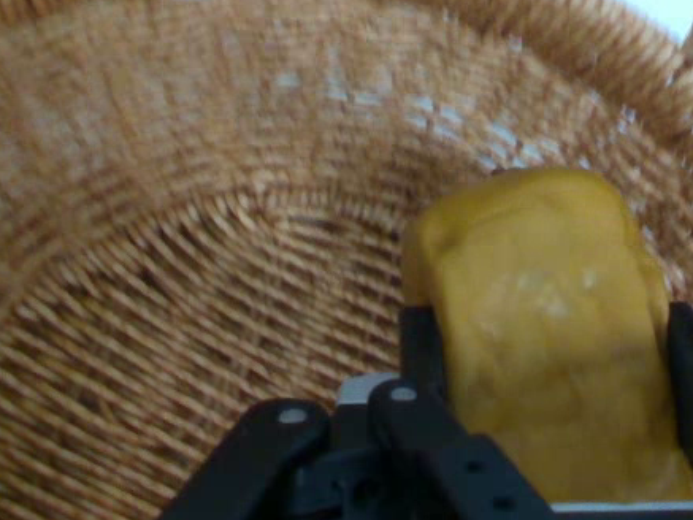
[request] Would the spot at 498,59 be farther from the viewpoint than the yellow-brown potato at 551,325? (Y/N)
[reply] Y
[request] What depth does the camera see the spot at 202,262 at? No need to be exact.
[reply] About 25 centimeters from the camera.
[request] Say how far the yellow-brown potato at 551,325 is from the spot at 61,493. No need to be exact.
[reply] It's about 13 centimeters.
[request] How far is the spot at 105,164 located from the spot at 202,262? No need to be exact.
[reply] The distance is about 3 centimeters.
[request] What depth does the camera see the spot at 134,37 at? No need to be exact.
[reply] About 22 centimeters.
